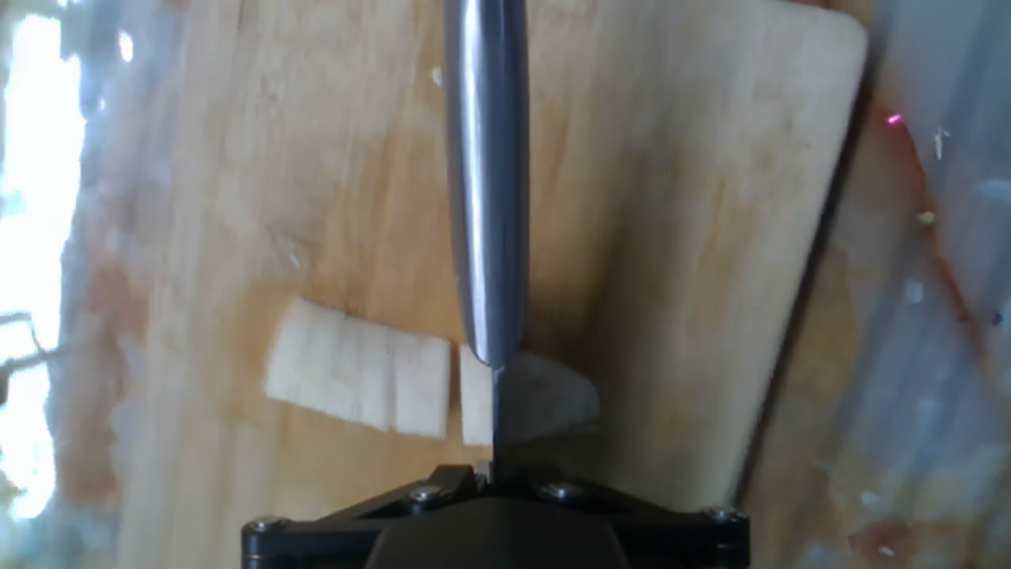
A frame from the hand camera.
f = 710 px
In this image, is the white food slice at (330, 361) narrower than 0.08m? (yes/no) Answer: yes
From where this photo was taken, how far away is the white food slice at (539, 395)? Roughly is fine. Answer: roughly 0.26m
